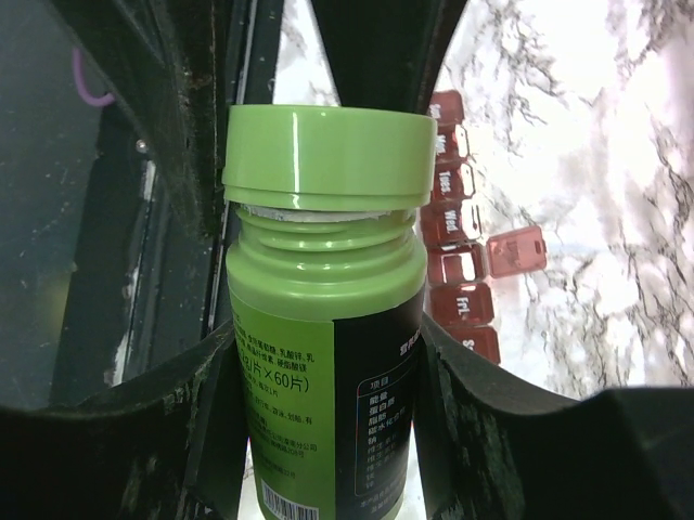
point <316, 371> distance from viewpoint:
9.2 cm
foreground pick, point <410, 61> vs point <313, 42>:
point <410, 61>
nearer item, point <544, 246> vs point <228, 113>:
point <228, 113>
